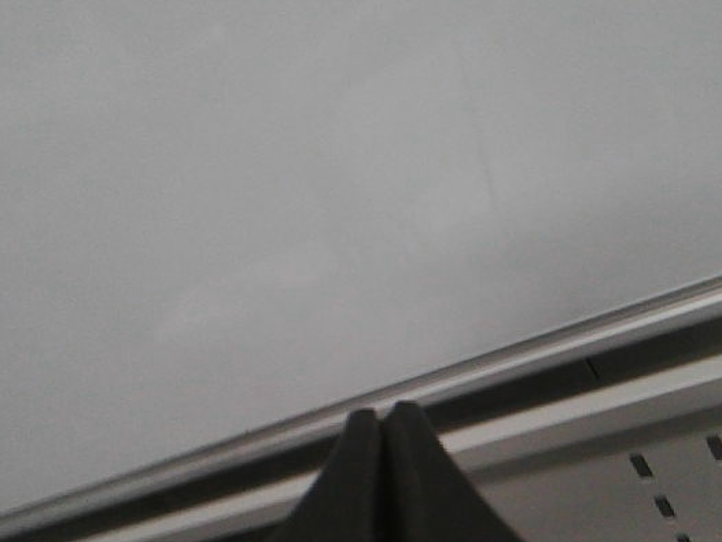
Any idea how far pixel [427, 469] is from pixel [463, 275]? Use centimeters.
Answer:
21.7 cm.
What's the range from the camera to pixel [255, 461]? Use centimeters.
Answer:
39.5 cm.
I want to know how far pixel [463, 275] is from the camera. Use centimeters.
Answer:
30.2 cm.
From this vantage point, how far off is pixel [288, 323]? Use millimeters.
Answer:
331 mm.
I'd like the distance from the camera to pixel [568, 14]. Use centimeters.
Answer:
23.3 cm.
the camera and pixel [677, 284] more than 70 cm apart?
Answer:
No.
